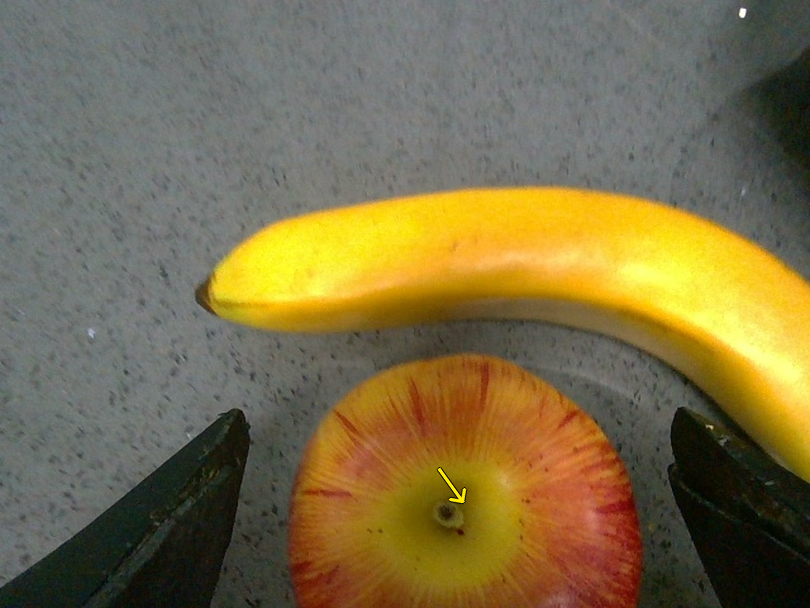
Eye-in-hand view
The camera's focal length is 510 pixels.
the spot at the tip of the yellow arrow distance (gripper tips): 2.2 cm.
